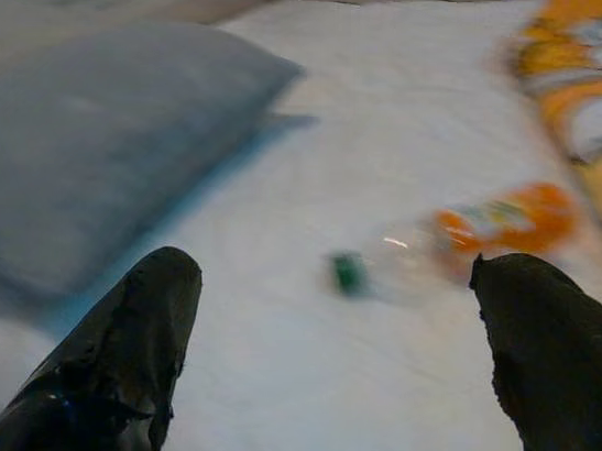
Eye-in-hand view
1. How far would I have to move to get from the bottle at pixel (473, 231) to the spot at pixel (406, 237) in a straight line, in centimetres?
approx 7.6 cm
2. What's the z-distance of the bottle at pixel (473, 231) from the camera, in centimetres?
It's roughly 31.6 cm from the lens.
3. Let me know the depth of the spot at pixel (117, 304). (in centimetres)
It's roughly 7.3 cm from the lens.
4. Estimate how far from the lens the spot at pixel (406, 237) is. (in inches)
I'd say 15.1 in.
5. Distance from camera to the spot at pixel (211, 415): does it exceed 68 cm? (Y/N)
N.
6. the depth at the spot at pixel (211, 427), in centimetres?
I'd estimate 28.6 cm.
